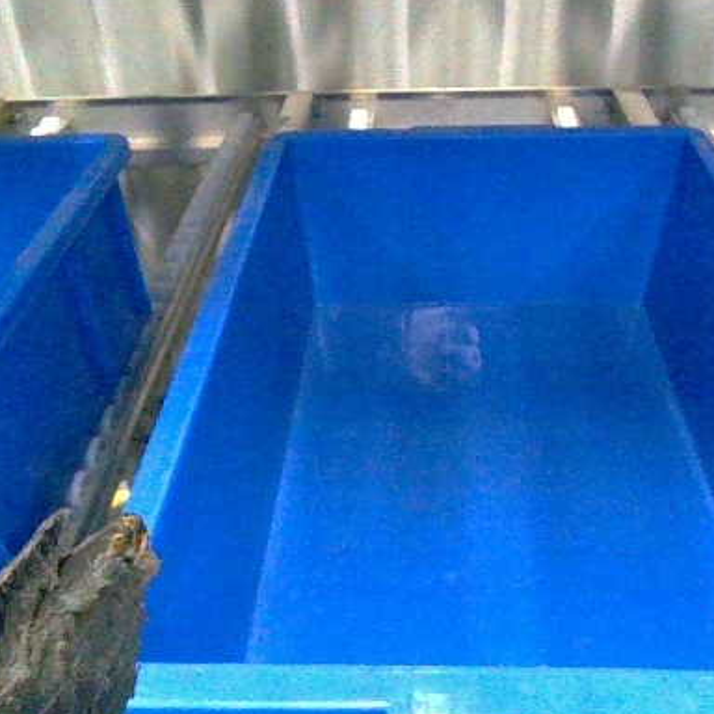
In the gripper frame, where vertically is the box at pixel (x=458, y=703) compared with the gripper's line of pointing in cm? Tell me briefly.
Answer: 14.3 cm down in the tool frame.
Would the box at pixel (x=458, y=703) remain out ahead of the end effector after it moves 3 cm forward? Yes or no?
Answer: Yes
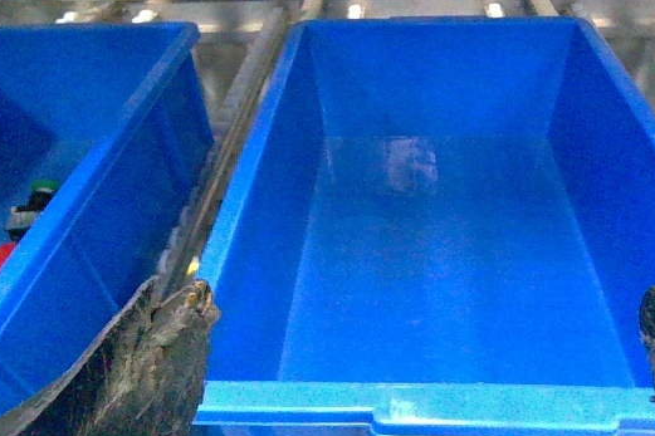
In the gripper frame, where vertically is the box at pixel (x=409, y=408) compared with the gripper's line of pointing in cm? Tell me briefly.
Answer: 14.3 cm down in the tool frame.
Would the box at pixel (x=409, y=408) remain out ahead of the end effector after it moves 18 cm forward? Yes or no?
Answer: No
